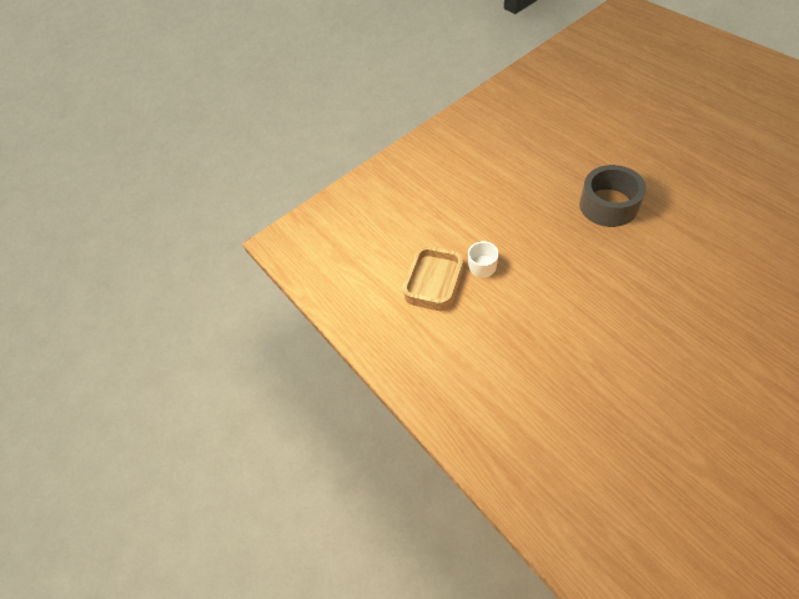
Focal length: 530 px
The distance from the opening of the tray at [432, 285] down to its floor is 1.8 cm.
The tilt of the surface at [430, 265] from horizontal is 0 degrees.
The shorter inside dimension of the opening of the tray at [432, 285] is 6.7 cm.
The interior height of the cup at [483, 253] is 3.3 cm.
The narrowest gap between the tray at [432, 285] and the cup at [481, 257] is 0.9 cm.
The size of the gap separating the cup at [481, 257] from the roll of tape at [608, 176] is 18.2 cm.
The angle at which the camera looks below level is 57 degrees.
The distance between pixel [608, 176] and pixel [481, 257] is 26.9 cm.
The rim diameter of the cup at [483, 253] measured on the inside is 4.4 cm.
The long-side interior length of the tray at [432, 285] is 9.0 cm.
